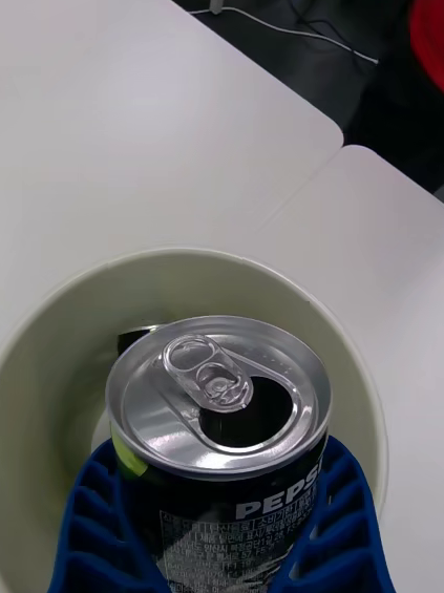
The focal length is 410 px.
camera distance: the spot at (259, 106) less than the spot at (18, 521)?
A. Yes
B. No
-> B. No
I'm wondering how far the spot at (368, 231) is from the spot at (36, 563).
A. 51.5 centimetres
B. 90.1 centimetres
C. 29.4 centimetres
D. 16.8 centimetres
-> A. 51.5 centimetres
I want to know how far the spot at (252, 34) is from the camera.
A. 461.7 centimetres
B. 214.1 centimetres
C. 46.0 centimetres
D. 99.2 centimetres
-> B. 214.1 centimetres
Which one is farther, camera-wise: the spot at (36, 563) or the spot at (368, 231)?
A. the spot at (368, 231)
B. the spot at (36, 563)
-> A. the spot at (368, 231)
